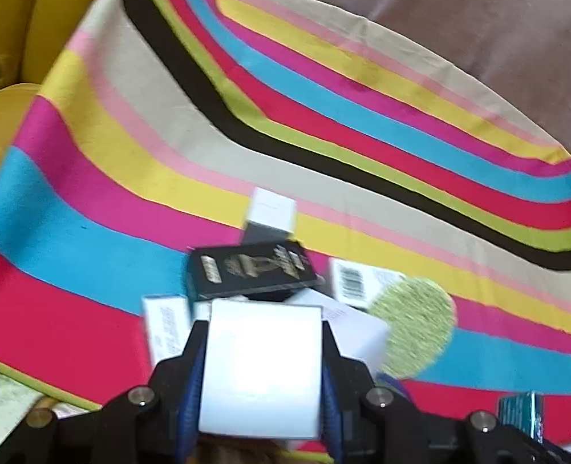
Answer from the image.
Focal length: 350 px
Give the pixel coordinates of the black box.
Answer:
(252, 271)
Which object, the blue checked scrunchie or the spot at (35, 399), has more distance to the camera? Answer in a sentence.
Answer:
I can't spot any blue checked scrunchie.
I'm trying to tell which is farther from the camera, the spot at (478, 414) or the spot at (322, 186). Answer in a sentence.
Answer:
As for the spot at (478, 414) and the spot at (322, 186), the farther away is the spot at (322, 186).
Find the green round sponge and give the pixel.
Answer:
(414, 325)
